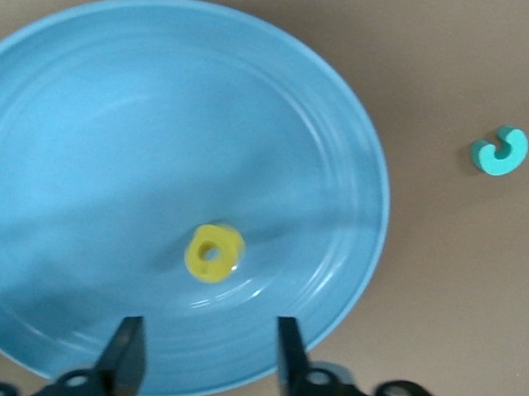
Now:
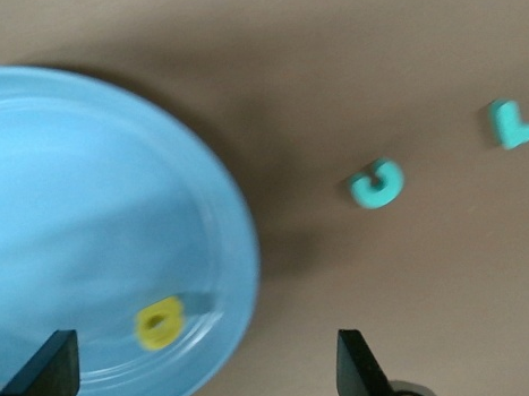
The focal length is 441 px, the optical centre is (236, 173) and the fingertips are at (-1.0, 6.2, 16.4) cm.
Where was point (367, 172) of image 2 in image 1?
[492, 139]
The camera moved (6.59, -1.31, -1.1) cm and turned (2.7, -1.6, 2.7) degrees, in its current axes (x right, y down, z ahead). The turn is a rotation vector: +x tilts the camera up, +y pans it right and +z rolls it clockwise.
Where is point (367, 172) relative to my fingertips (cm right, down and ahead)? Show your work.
Match in image 1: (492, 139)
Lens distortion: small
Corrected for the turn = (492, 139) rotated by (-2.7, 1.6, -2.7) degrees = (506, 147)
Parallax in x = 506 - 367 = 139 px
Pixels from centre = 506 - 236 = 270 px
Depth = (focal length × move right - pixels from centre × move ahead) / parallax = (441 × 6.59 - 270 × (-1.1)) / 139 = (2906.19 - (-297)) / 139 = 3203.19 / 139 = 23.0 cm
Right of the camera = (x - centre x) × depth / focal length = (367 - 236) × 23.0 / 441 = 6.8 cm
Down from the camera = (y - centre y) × depth / focal length = (172 - 173) × 23.0 / 441 = -0.1 cm
From the fingertips = (right, down, depth) - fingertips = (6.8, -0.1, 23.0) - (-1.0, 6.2, 16.4) = (7.8, -6.3, 6.6) cm
Would the fingertips close on that exact spot? no
